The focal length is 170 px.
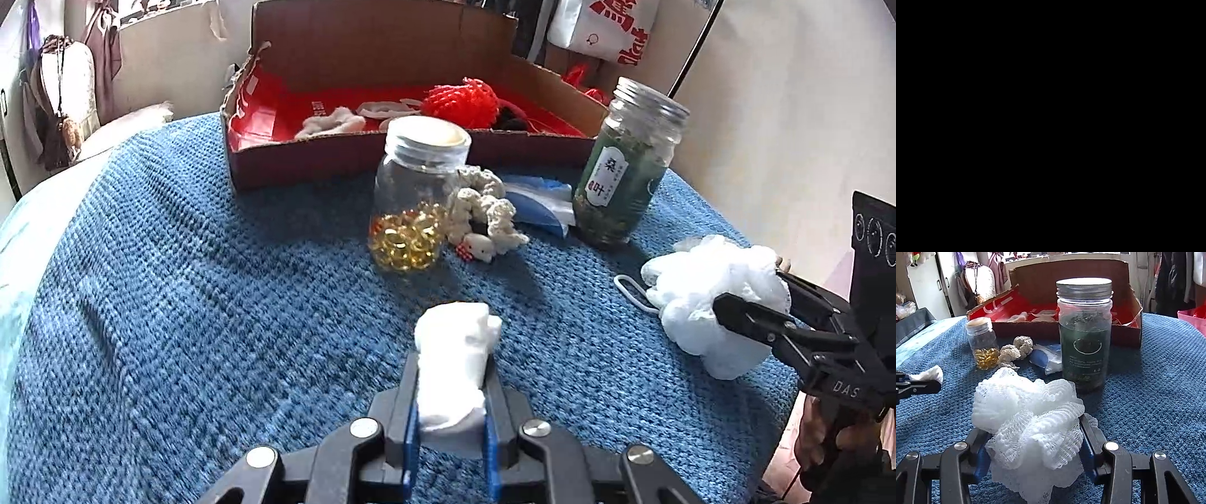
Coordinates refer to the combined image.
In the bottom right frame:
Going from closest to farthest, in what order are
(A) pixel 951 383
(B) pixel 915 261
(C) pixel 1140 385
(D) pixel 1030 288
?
(C) pixel 1140 385 → (A) pixel 951 383 → (D) pixel 1030 288 → (B) pixel 915 261

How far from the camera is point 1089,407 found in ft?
0.619

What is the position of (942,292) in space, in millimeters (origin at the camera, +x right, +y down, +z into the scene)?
(-1144, -917, 1402)

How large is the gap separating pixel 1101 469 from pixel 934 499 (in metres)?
0.153

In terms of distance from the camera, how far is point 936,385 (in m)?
0.192

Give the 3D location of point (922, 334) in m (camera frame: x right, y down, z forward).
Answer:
(-0.502, -0.166, 0.519)

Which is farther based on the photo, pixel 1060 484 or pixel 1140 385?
pixel 1140 385

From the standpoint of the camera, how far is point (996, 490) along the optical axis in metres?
0.121

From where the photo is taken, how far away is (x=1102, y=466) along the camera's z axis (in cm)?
7.2

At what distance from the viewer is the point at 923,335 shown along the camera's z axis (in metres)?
0.505

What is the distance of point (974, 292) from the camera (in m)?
1.559

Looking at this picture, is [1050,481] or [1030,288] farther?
[1030,288]

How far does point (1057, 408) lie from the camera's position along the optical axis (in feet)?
0.331

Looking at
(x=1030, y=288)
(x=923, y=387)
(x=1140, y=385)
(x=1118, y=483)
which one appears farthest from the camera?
(x=1030, y=288)

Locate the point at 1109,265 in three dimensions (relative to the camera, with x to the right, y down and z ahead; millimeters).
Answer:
(172, -311, 387)

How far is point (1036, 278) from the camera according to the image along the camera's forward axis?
478 mm

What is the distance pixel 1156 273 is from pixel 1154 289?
17.3cm

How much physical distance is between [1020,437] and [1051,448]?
0.058ft

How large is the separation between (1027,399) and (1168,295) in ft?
3.581

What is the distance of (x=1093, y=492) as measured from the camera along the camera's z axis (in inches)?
4.52

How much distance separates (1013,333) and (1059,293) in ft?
0.624

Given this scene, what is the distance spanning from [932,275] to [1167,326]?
1.969 metres

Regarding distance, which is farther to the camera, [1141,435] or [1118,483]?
[1141,435]
